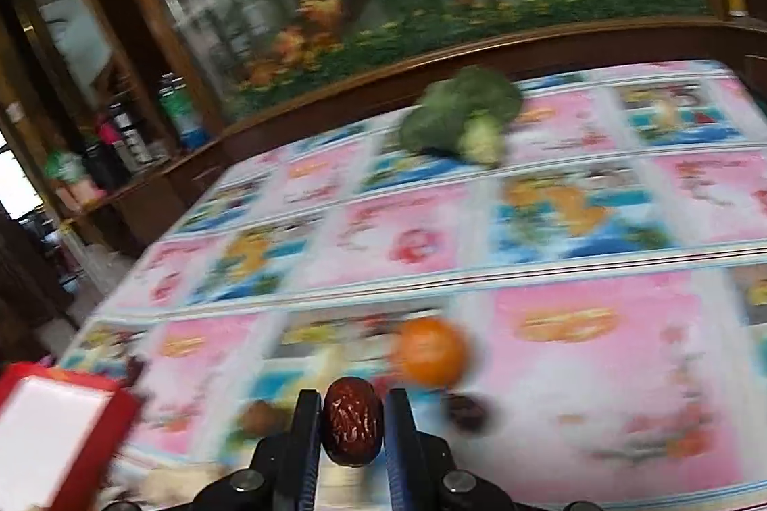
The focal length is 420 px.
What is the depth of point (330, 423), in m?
0.11
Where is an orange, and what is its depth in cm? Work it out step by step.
Position in the image: (430, 354)
Endpoints: (396, 340), (466, 364)
Size in pixels = √((466 − 396)² + (364 − 340)²) = 74 px
True size ≈ 3.5 cm
Depth = focal length × true size ÷ size in pixels = 420 × 3.5 ÷ 74 = 19.9 cm
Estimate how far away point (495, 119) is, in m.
0.35
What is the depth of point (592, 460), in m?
0.14
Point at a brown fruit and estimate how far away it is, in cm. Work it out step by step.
Position in the image: (351, 431)
Endpoints: (352, 377), (352, 466)
Size in pixels = 466 − 377 = 89 px
True size ≈ 2.6 cm
Depth = focal length × true size ÷ size in pixels = 420 × 2.6 ÷ 89 = 12.3 cm
